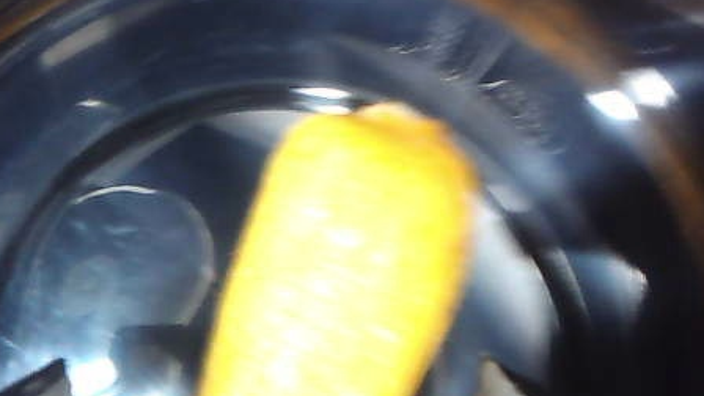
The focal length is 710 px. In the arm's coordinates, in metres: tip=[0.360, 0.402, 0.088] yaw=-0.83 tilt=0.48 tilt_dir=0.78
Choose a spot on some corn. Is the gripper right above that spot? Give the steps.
Corn: at (311, 352)
Going straight down, the gripper lands at: (275, 376)
Offset right in the image: about 0.005 m
Offset up in the image: about 0.006 m
Image right, in the arm's axes = (cos(yaw), sin(yaw)) = (cos(-0.83), sin(-0.83)) = (0.675, -0.738)
Image up, in the arm's axes = (-sin(yaw), cos(yaw)) = (0.738, 0.675)
Move = offset right * image right + offset up * image up = 0.005 * (0.675, -0.738) + 0.006 * (0.738, 0.675) = (0.008, 0.000) m
Target = tip + move = (0.360, 0.402) + (0.008, 0.000) = (0.368, 0.402) m
Length of the move = sqrt(0.008^2 + 0.000^2) = 0.008 m
Lined up (within 0.02 m)? 0.008 < 0.02, so yes
